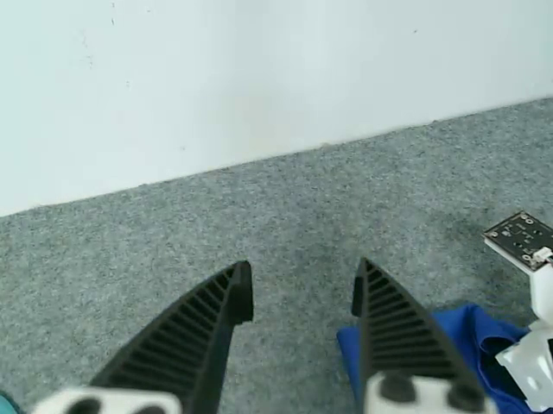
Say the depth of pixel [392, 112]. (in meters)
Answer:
0.461
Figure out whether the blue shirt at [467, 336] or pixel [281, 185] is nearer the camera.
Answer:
blue shirt at [467, 336]
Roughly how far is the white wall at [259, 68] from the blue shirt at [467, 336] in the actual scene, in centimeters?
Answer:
29.9
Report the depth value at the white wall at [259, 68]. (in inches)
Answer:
14.2
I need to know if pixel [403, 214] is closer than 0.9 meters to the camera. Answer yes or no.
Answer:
yes
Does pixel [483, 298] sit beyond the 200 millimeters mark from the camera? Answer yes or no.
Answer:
yes
